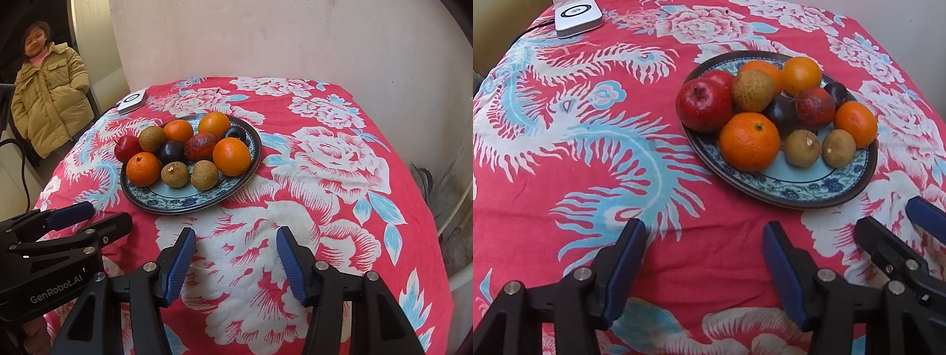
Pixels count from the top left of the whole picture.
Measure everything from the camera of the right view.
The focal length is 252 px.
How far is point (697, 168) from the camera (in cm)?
15.0
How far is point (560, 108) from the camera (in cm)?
16.9
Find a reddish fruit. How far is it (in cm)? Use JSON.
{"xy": [814, 106], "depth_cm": 15.2}
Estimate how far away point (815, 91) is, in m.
0.156
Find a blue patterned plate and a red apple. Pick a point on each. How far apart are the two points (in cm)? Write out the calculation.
Blue patterned plate: at (795, 192), depth ≈ 13.8 cm
Red apple: at (704, 103), depth ≈ 12.9 cm
Offset in the image plane ≈ 7.1 cm
Depth offset = 13.8 - 12.9 = 0.9 cm
Total distance = √(offset in the image plane² + depth offset²) = √(7.1² + 0.9²) = 7.2 cm
